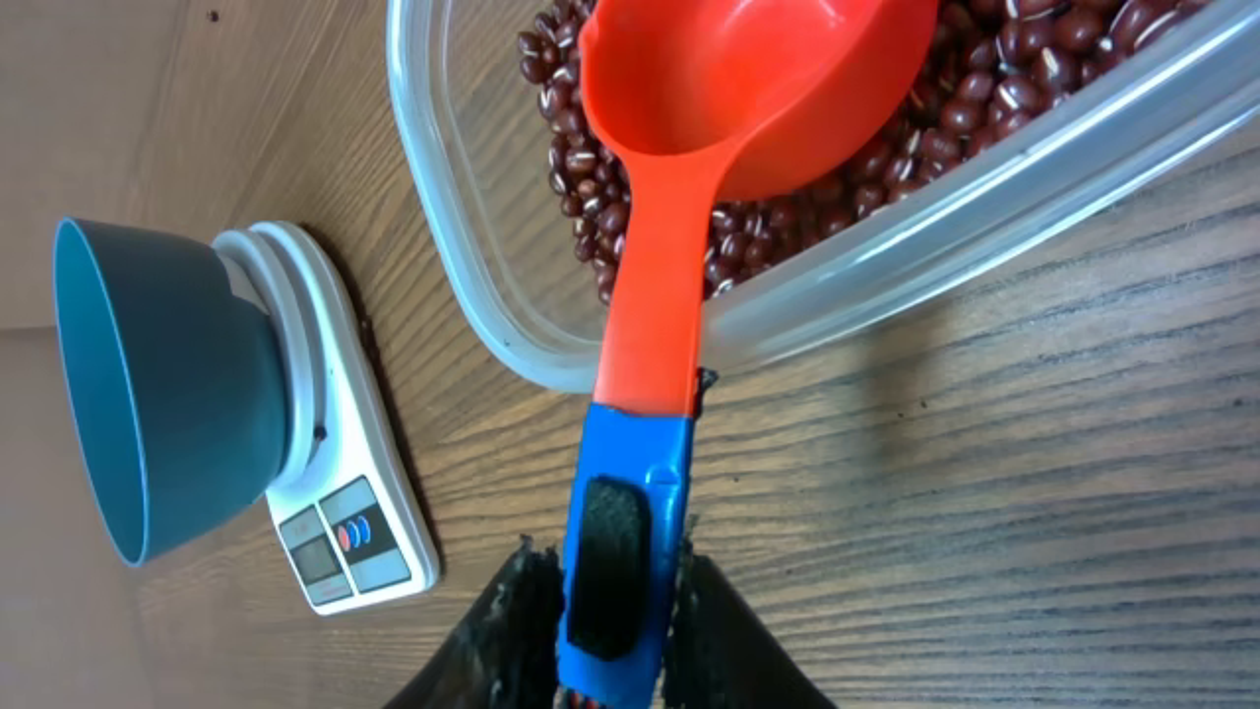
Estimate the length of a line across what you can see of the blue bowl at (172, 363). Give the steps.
Physical size ≈ 14.0 cm
Edges: (146, 232), (206, 531)
Size in the image = sqrt((206 - 146)^2 + (531 - 232)^2) = 305 px
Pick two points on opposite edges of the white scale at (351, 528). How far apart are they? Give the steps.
Physical size ≈ 20.5 cm
Edges: (250, 228), (376, 601)
Size in the image = sqrt((376 - 250)^2 + (601 - 228)^2) = 394 px
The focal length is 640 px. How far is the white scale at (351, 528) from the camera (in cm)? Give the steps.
Distance = focal length * physical size / size in the image = 640 * 20.5 / 394 = 33.3 cm
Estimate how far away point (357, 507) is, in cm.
32.2
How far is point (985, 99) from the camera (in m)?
0.112
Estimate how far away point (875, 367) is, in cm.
16.0
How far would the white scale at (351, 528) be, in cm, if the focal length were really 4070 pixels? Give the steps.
Distance = focal length * physical size / size in the image = 4070 * 20.5 / 394 = 211.8 cm
